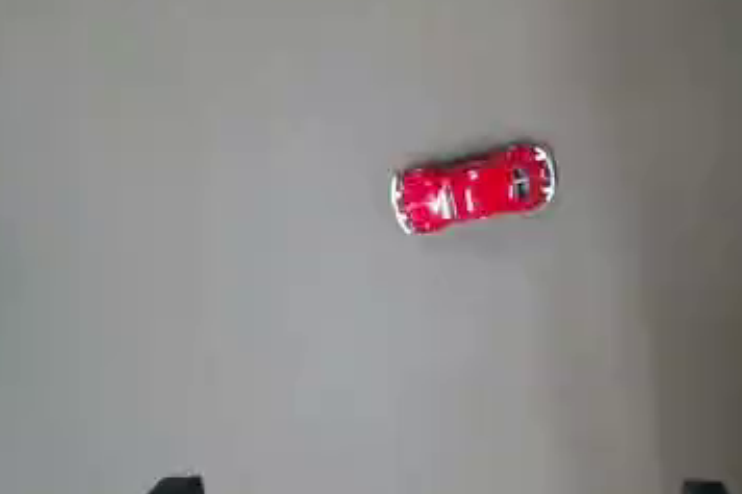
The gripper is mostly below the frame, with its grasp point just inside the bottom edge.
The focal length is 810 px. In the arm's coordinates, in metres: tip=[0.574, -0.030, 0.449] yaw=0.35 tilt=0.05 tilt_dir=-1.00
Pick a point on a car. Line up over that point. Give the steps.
Car: at (472, 186)
Spot straight below the gripper: (483, 196)
Error right in the image ≈ -0.008 m
Error up in the image ≈ 0.007 m
Image right, in the arm's axes = (cos(yaw), sin(yaw)) = (cos(0.35), sin(0.35)) = (0.939, 0.343)
Image up, in the arm's axes = (-sin(yaw), cos(yaw)) = (-0.343, 0.939)
Move = error right × image right + error up × image up = -0.008 × (0.939, 0.343) + 0.007 × (-0.343, 0.939) = (-0.010, 0.004) m
Target = tip + move = (0.574, -0.030) + (-0.010, 0.004) = (0.564, -0.026) m
Length of the move = √((-0.010)² + 0.004²) = 0.011 m
Already lined up (within 0.02 m)? 0.011 < 0.02, so yes
